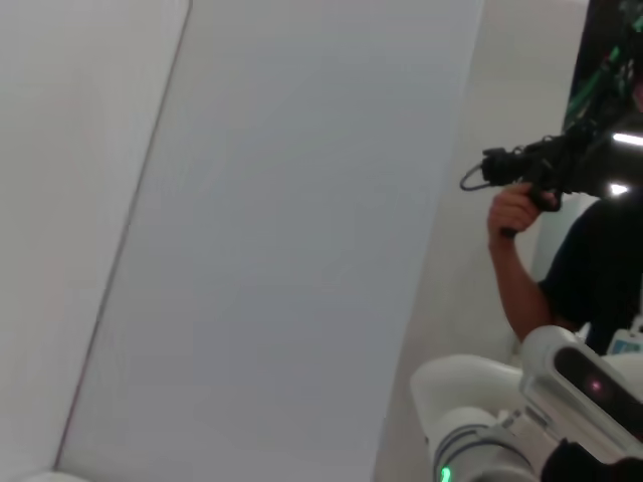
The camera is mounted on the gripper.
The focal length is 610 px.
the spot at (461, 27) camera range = 78.5 cm.
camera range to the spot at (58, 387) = 71.8 cm.
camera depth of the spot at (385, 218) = 76.0 cm.
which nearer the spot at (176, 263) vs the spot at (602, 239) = The spot at (176, 263).
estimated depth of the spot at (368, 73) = 78.2 cm.
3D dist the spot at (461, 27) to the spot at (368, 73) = 13.3 cm.
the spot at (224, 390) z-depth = 74.5 cm.
